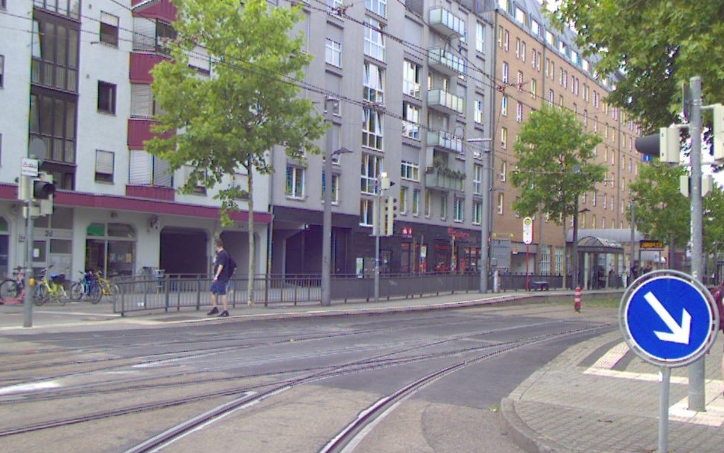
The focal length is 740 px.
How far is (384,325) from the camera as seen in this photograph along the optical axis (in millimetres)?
17409

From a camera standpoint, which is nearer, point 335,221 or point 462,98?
point 335,221

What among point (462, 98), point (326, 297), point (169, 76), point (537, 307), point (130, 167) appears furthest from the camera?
point (462, 98)

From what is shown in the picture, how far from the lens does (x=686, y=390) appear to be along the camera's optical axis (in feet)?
26.7

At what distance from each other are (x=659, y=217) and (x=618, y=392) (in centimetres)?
5493

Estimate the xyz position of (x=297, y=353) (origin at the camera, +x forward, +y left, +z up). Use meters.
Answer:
(11.48, 1.01, -1.91)

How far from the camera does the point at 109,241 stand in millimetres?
33905

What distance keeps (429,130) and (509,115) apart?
16539mm

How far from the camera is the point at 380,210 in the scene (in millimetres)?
27030

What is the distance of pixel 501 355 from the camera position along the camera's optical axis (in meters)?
12.2

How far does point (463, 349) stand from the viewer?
42.6ft

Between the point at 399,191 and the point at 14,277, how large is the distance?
95.1 ft

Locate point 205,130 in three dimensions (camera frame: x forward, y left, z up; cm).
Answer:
(1828, 391, 230)

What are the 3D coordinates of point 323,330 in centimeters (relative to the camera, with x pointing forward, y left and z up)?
(1555, 83, -212)

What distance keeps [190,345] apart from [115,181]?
66.9ft

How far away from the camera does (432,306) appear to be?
947 inches

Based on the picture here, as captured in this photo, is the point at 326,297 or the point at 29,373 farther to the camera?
the point at 326,297

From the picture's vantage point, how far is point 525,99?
7010cm

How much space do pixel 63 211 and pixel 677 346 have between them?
27.7 meters

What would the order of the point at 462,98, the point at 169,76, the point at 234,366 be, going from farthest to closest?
1. the point at 462,98
2. the point at 169,76
3. the point at 234,366

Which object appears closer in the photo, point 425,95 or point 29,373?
point 29,373

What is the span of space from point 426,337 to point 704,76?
6693 mm

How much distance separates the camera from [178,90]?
64.9 feet
